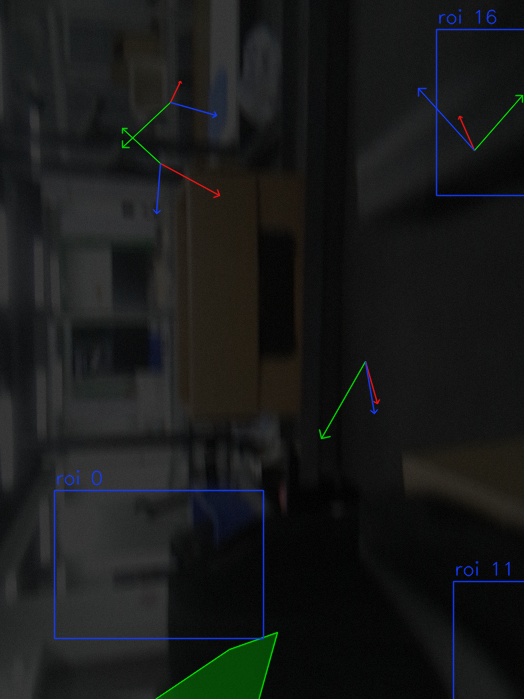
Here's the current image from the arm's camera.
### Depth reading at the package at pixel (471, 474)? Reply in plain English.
The z-distance from the camera to the package at pixel (471, 474) is 441mm.

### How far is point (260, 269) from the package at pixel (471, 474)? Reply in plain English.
A straight line from point (260, 269) to the package at pixel (471, 474) would be 635mm long.

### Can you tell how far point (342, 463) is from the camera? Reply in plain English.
The distance between the lens and point (342, 463) is 1033mm.

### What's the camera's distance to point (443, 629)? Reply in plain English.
The depth at point (443, 629) is 70mm.

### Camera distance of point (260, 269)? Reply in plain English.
The distance between the camera and point (260, 269) comes out to 999mm.

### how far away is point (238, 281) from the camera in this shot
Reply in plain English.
Relative to the camera, point (238, 281) sits at a depth of 984mm.

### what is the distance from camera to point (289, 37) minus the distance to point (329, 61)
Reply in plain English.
The depth of point (289, 37) exceeds that of point (329, 61) by 241mm.

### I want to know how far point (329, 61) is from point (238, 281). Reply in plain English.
The straight-line distance between point (329, 61) and point (238, 281) is 417mm.

